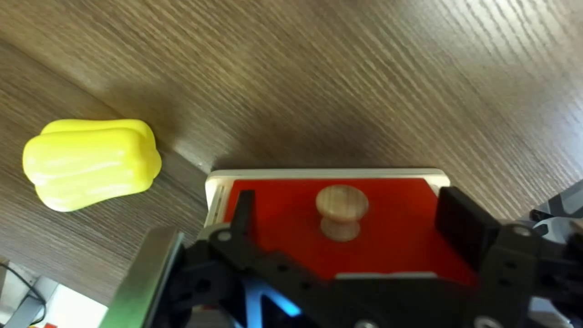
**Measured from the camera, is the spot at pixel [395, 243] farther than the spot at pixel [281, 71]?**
no

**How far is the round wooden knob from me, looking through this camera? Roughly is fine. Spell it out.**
sixteen centimetres

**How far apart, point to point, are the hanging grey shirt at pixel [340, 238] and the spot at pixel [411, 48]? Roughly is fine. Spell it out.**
hanging grey shirt not found

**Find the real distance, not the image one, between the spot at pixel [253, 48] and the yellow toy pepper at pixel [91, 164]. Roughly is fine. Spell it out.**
ten centimetres

